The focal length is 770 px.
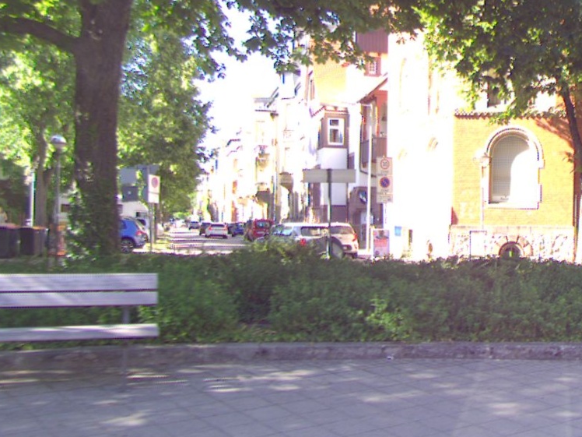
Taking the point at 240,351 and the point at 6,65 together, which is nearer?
the point at 240,351

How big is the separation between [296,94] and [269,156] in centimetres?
1634

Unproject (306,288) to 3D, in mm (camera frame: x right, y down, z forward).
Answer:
(186, 695, 8096)

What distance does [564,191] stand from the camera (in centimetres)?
2600

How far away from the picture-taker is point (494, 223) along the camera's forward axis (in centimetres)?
2648

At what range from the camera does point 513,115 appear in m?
26.4

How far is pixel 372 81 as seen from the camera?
1949 inches

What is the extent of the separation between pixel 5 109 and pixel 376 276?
36255mm

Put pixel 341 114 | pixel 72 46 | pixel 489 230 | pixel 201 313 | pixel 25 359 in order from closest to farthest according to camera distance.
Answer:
pixel 25 359, pixel 201 313, pixel 72 46, pixel 489 230, pixel 341 114

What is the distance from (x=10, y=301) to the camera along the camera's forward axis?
656 cm

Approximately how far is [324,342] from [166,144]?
35.1m

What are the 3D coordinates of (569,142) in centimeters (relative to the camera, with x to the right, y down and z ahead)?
(976, -260, 2595)

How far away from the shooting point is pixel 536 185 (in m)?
26.3

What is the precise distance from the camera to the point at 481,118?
87.4 ft

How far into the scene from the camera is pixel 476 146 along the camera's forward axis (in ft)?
87.5

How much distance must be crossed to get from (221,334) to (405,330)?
1786mm

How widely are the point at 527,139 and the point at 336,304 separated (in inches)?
808

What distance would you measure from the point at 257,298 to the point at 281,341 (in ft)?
7.21

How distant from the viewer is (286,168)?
213 ft

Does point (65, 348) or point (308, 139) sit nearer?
point (65, 348)

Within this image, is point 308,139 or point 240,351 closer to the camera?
point 240,351

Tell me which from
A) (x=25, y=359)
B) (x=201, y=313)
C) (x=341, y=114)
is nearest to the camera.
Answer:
(x=25, y=359)

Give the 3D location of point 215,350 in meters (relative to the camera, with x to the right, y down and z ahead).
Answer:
(-0.65, 1.17, 7.30)
